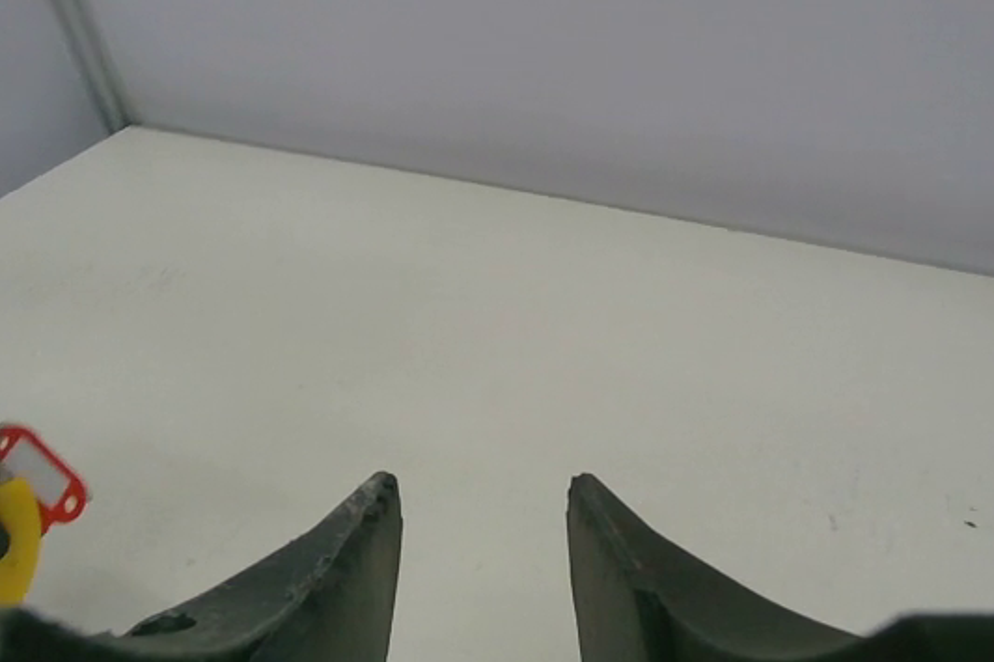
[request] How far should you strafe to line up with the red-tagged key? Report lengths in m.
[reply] I'd say 0.180 m left.
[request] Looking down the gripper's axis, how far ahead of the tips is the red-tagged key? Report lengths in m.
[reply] The red-tagged key: 0.081 m.
